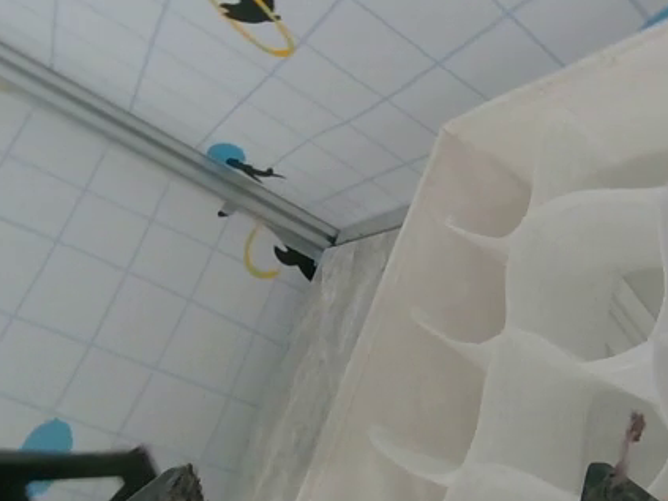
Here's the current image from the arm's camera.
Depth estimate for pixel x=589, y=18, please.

Depth: 35.1cm.

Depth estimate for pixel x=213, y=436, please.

Depth: 76.6cm.

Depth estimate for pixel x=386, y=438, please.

Depth: 31.5cm.

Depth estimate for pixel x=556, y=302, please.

Depth: 29.2cm.

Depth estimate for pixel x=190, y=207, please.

Depth: 79.3cm.

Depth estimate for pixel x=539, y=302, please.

Depth: 28.4cm.

